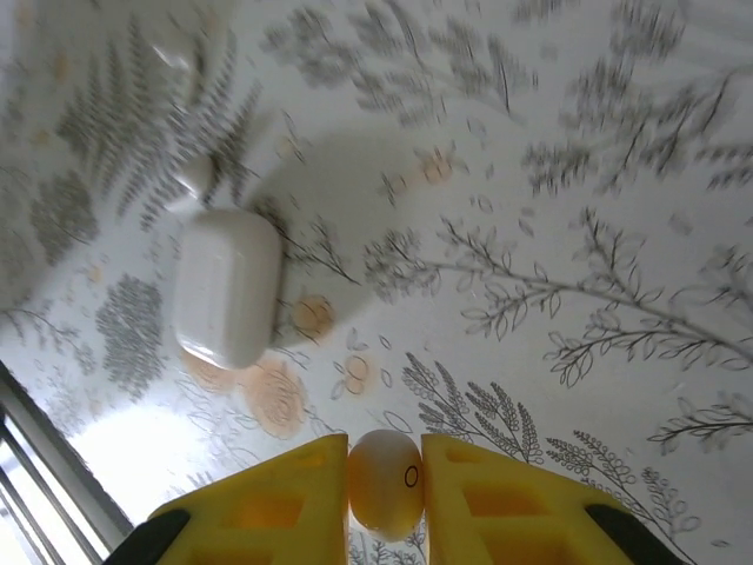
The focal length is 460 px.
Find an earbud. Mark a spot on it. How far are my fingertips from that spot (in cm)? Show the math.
Where the fingertips would meet: pixel (385, 457), depth ≈ 9.3 cm
Earbud: pixel (385, 485), depth ≈ 8.4 cm
Ahead = object depth - fingertip depth = 8.4 - 9.3 = -0.9 cm
Right of the fingertips ≈ 0.0 cm
Down from the fingertips ≈ 0.2 cm
Distance = √(ahead² + right² + down²) = √((-0.9)² + 0.0² + 0.2²) = 0.9 cm
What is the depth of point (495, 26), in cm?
13.5
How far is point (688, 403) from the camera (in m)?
0.113
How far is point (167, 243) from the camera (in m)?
0.213
